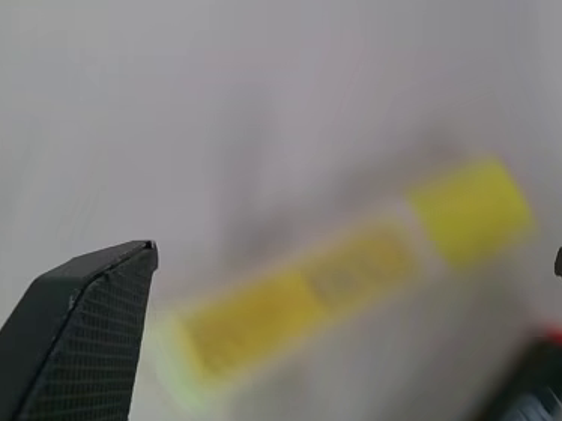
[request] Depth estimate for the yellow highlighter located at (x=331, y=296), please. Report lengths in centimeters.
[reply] 15.3cm
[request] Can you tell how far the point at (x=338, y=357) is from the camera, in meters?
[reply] 0.152m
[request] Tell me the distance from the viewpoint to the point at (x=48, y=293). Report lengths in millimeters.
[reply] 72mm
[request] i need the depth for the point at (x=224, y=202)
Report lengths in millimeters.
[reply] 160mm
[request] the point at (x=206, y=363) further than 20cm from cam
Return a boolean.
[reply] false
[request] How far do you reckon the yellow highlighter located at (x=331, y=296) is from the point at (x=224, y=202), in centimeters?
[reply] 3.8cm
